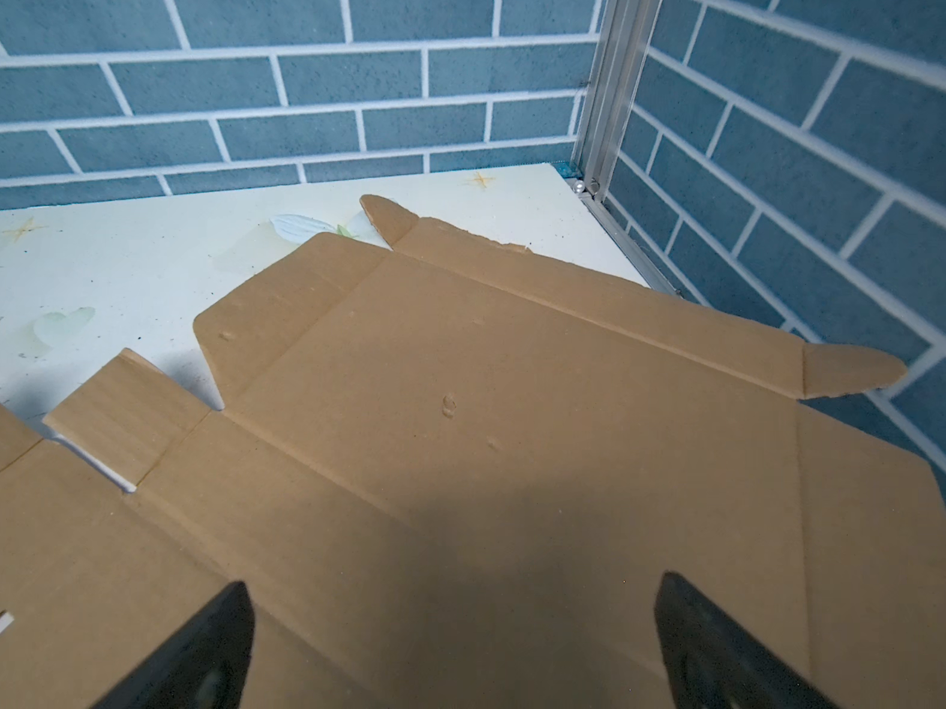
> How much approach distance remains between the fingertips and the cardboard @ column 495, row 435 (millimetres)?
Around 108mm to go.
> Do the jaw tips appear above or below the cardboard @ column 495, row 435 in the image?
The jaw tips appear below the cardboard @ column 495, row 435 in the image.
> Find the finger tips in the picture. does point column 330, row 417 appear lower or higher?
In the picture, point column 330, row 417 appears higher than the finger tips.
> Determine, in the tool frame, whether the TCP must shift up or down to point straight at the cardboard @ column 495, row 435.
Shift down.
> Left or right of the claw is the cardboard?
Right, judging by the image.
